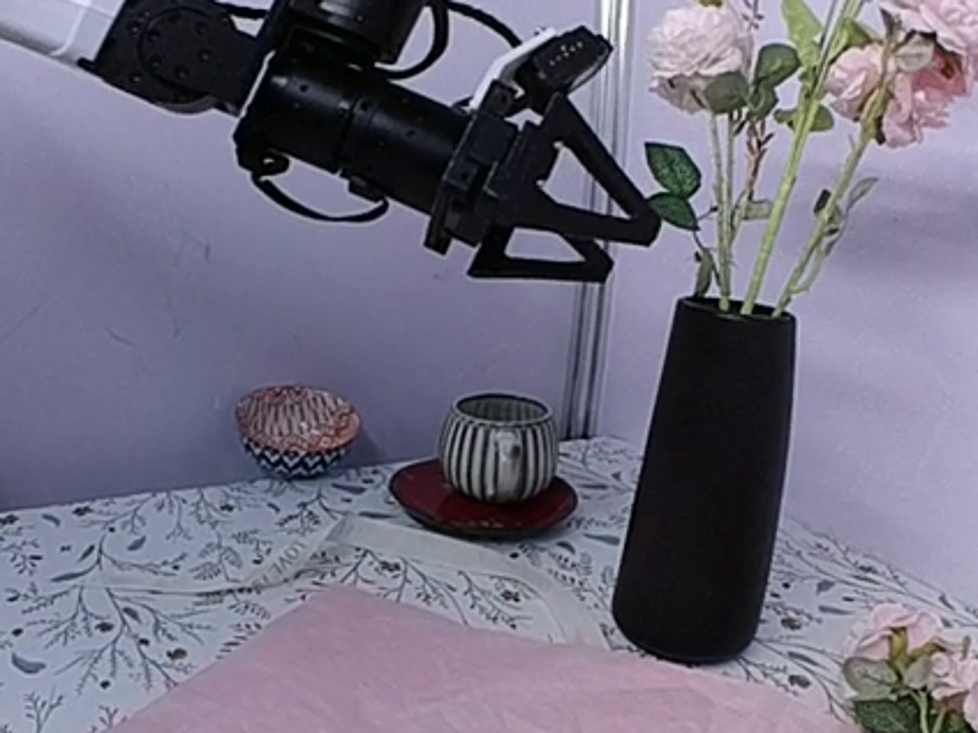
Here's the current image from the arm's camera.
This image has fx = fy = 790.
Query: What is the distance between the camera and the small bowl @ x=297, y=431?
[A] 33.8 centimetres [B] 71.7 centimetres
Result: [B] 71.7 centimetres
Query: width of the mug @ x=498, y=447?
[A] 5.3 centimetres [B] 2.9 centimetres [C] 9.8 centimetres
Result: [C] 9.8 centimetres
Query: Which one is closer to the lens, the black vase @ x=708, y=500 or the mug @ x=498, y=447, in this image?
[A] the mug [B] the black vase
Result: [B] the black vase
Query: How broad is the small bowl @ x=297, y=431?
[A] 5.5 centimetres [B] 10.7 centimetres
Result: [B] 10.7 centimetres
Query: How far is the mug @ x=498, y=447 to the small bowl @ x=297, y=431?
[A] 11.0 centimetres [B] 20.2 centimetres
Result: [B] 20.2 centimetres
